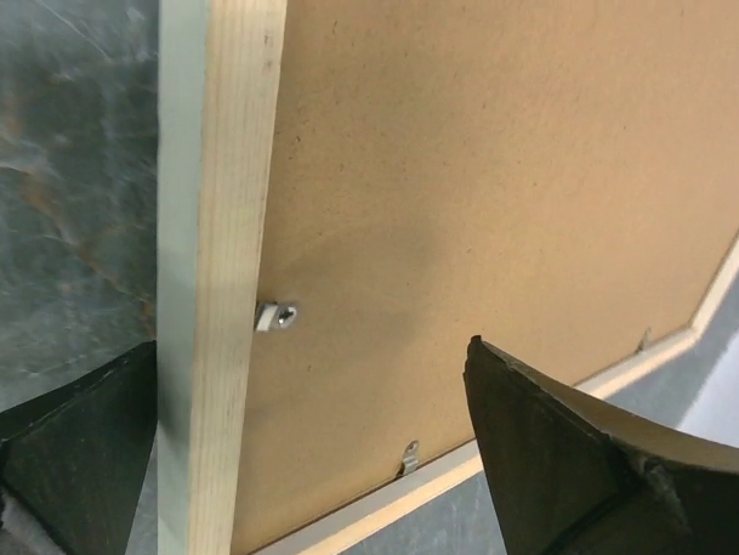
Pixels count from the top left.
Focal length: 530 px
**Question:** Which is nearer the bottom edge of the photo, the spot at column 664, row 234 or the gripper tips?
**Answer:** the gripper tips

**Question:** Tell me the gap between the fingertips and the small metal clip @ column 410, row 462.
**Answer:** approx. 13.0 centimetres

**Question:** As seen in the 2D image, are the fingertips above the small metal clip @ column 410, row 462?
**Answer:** yes

